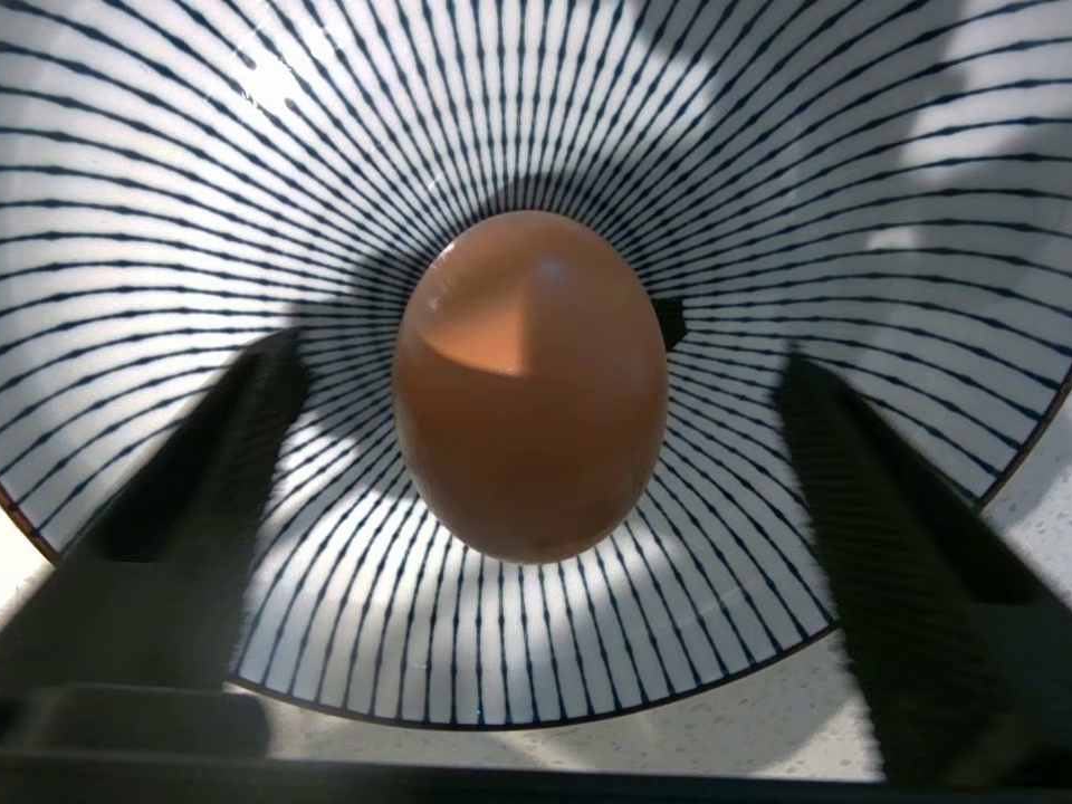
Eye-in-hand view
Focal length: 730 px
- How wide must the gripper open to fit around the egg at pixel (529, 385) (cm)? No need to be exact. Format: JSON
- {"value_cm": 4}
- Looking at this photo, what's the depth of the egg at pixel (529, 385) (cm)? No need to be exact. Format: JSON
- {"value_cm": 10}
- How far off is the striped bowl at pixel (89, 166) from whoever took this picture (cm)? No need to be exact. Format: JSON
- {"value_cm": 11}
